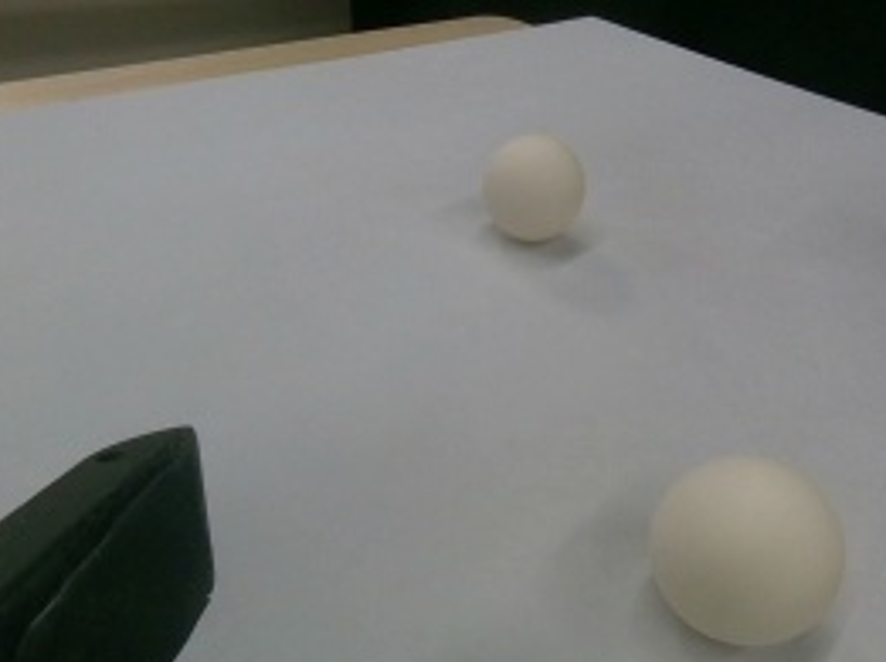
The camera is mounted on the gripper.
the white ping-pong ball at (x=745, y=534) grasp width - 3.8 cm
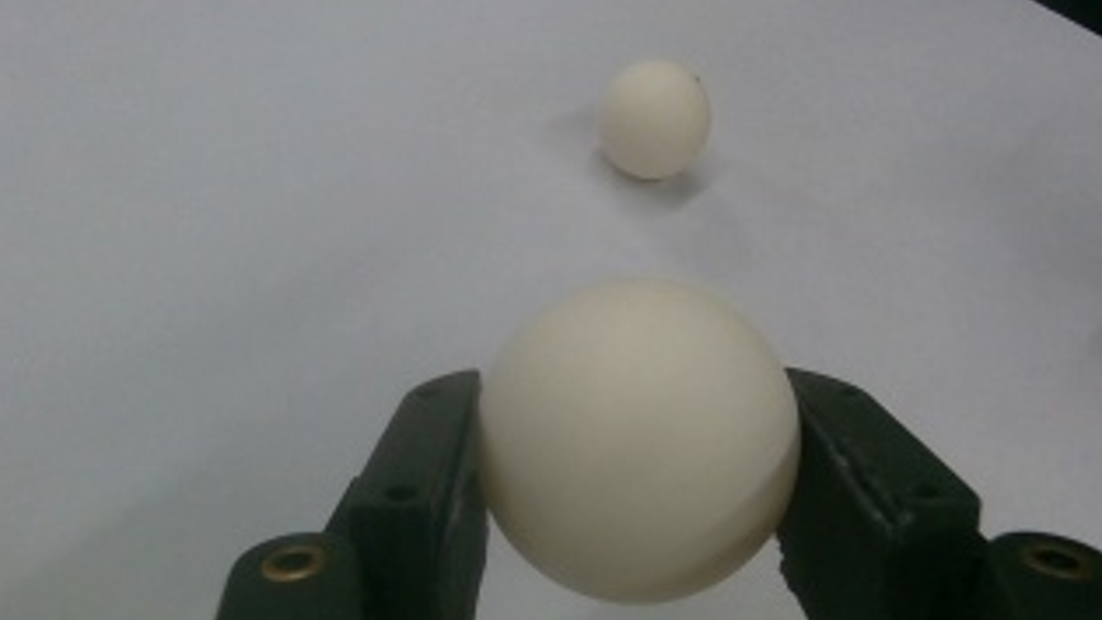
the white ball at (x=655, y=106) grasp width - 3.6 cm
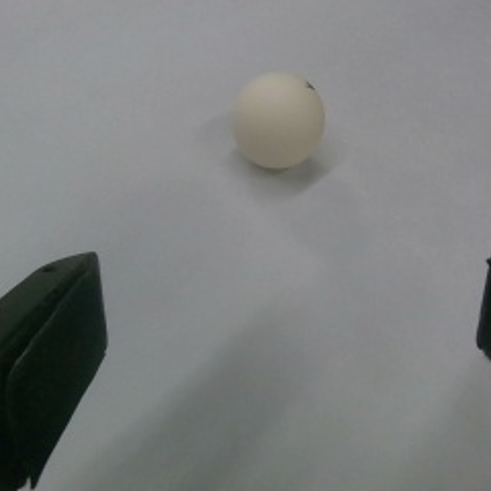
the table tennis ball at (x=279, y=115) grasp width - 3.6 cm
